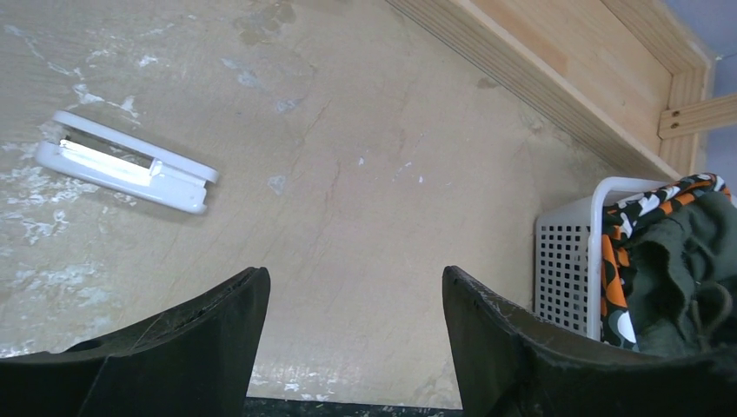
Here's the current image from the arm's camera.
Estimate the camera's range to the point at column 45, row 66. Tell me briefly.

Close to 25.2 cm.

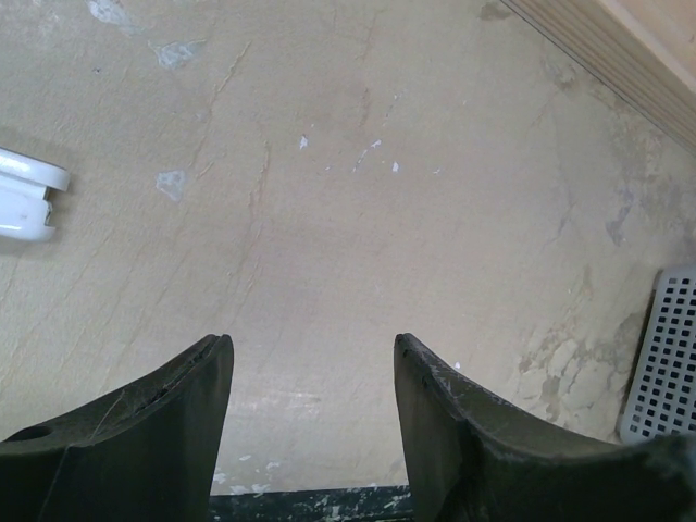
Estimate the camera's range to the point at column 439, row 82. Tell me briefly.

Close to 34.2 cm.

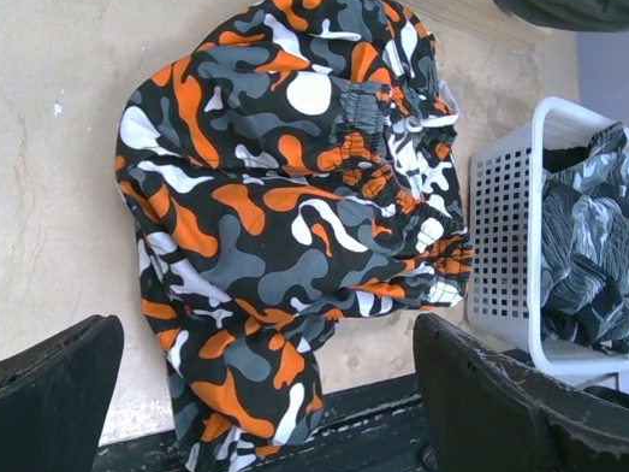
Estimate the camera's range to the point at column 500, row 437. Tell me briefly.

Close to 8.9 cm.

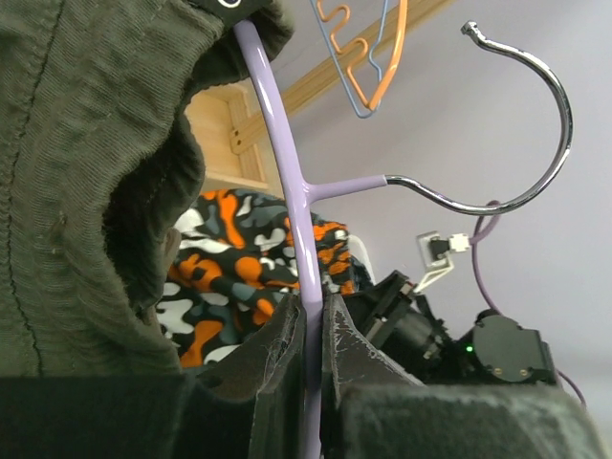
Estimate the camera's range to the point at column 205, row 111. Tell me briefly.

Close to 83.3 cm.

